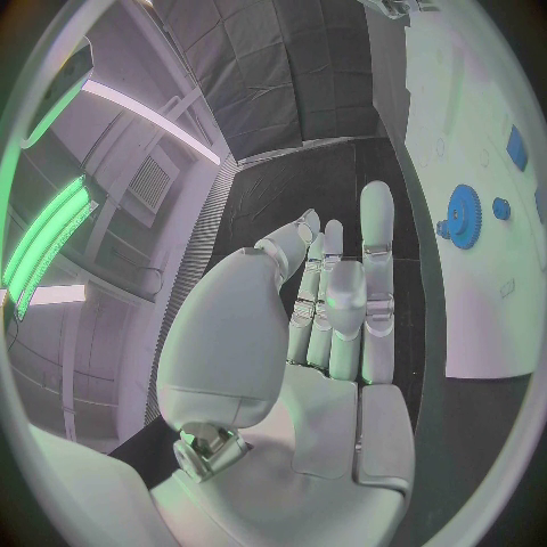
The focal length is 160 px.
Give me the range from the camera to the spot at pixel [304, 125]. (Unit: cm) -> The spot at pixel [304, 125] sits about 96.2 centimeters away.
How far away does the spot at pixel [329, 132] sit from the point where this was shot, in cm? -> I'd say 94.9 centimeters.
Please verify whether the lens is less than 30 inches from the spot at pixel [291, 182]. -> No.
